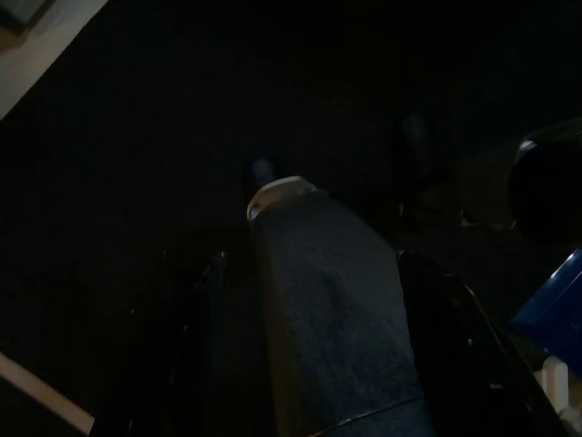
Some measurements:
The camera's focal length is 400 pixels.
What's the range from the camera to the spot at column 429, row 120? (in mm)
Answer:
roughly 622 mm
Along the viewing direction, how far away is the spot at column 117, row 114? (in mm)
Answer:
roughly 582 mm
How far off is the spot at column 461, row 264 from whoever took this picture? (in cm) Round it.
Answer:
roughly 63 cm
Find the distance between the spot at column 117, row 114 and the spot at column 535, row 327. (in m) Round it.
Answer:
roughly 0.73 m
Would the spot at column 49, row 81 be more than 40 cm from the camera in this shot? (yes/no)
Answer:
yes
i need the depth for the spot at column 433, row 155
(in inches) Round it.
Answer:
roughly 24 in
